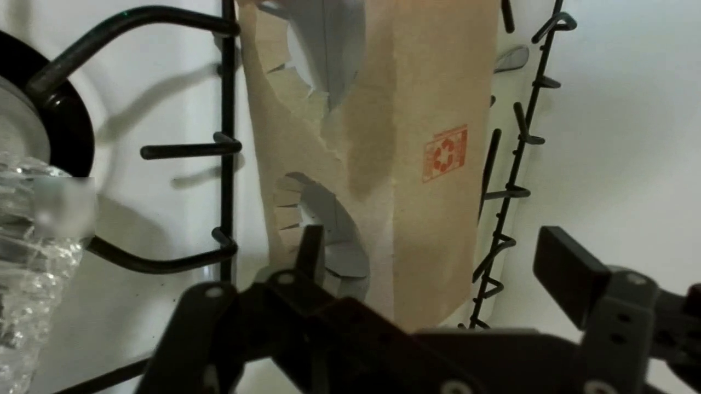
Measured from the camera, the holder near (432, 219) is 192mm away.
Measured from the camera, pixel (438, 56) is 161mm away.
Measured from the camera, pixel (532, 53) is 418mm away.
